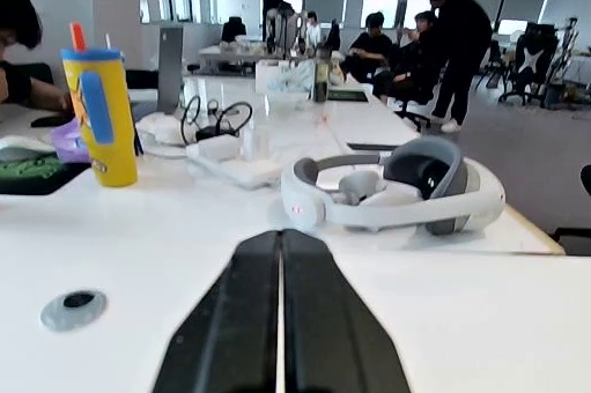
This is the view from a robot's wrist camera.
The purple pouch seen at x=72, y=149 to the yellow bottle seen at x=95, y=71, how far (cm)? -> 22.3 centimeters
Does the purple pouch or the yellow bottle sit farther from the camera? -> the purple pouch
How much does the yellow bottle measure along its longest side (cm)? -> 21.2 centimeters
